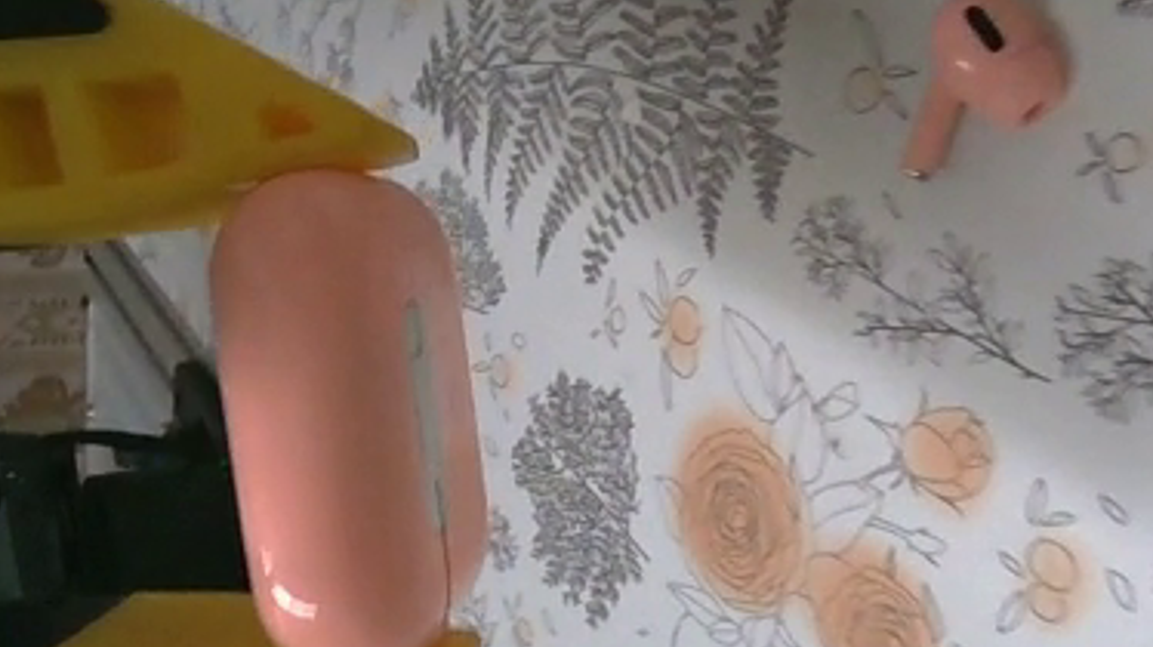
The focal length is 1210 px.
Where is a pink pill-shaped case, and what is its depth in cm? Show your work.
Pixel: (337, 303)
Edge pixels: (233, 437), (472, 408)
Apparent size = √((472 - 233)² + (437 - 408)²) = 241 px
Real size ≈ 2.7 cm
Depth = focal length · real size / apparent size = 1210 · 2.7 / 241 = 13.6 cm
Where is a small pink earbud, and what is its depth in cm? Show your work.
Pixel: (994, 50)
Edge pixels: (931, 77), (1057, 104)
Apparent size = √((1057 - 931)² + (104 - 77)²) = 129 px
Real size ≈ 1.9 cm
Depth = focal length · real size / apparent size = 1210 · 1.9 / 129 = 17.8 cm
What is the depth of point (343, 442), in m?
0.129
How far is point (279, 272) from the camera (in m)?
0.128
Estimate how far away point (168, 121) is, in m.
0.133
